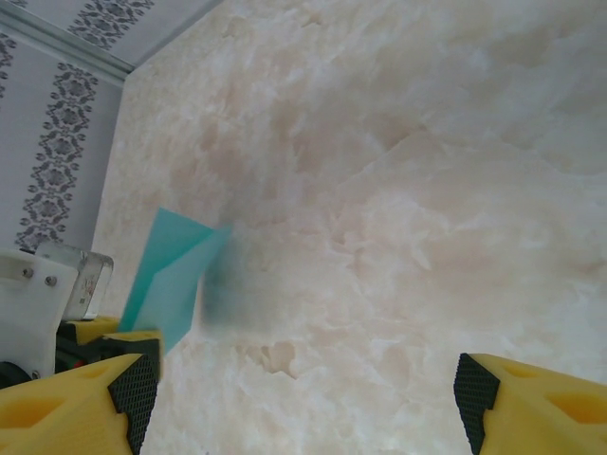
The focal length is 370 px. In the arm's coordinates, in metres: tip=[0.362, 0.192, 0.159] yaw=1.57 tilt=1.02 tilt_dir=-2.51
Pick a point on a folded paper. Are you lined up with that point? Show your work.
Folded paper: pixel (171, 275)
Where the gripper would land if lowered vertically: (498, 358)
Gap right in the picture: about -0.216 m
Gap up in the picture: about 0.062 m
Picture right, in the arm's axes = (cos(yaw), sin(yaw)) = (cos(1.57), sin(1.57)) = (0.001, 1.000)
Picture up, in the arm's axes = (-sin(yaw), cos(yaw)) = (-1.000, 0.001)
Move = gap right * picture right + gap up * picture up = -0.216 * (0.001, 1.000) + 0.062 * (-1.000, 0.001) = (-0.062, -0.216) m
New position = tip + move = (0.362, 0.192) + (-0.062, -0.216) = (0.300, -0.024) m
Length of the move = sqrt((-0.062)^2 + (-0.216)^2) = 0.225 m
Lined up (within 0.02 m)? 0.225 >= 0.02, so no
